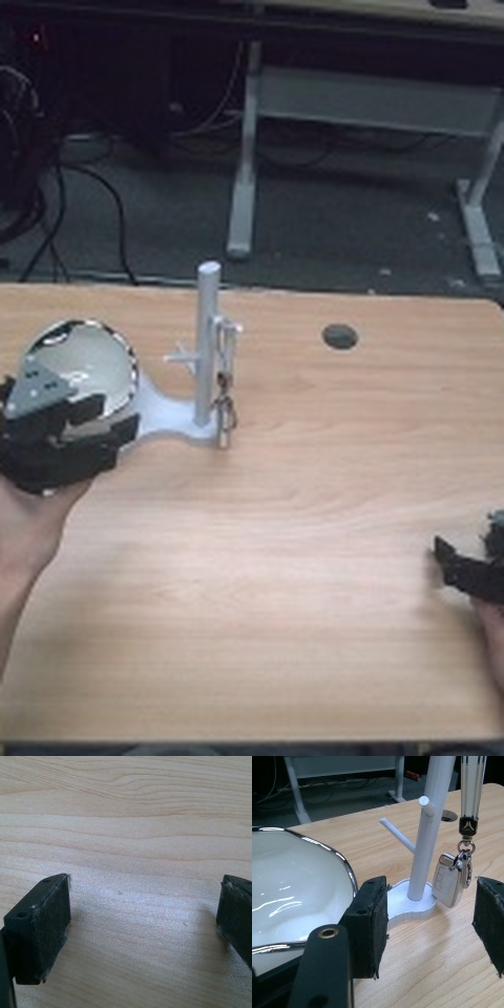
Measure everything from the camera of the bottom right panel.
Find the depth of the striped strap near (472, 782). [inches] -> ~6.9 inches
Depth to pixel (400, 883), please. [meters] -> ~0.306 meters
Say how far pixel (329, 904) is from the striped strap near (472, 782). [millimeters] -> ~192 millimeters
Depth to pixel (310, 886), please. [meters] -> ~0.259 meters
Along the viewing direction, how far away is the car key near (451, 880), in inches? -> ~9.6 inches
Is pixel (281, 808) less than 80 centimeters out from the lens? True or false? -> False
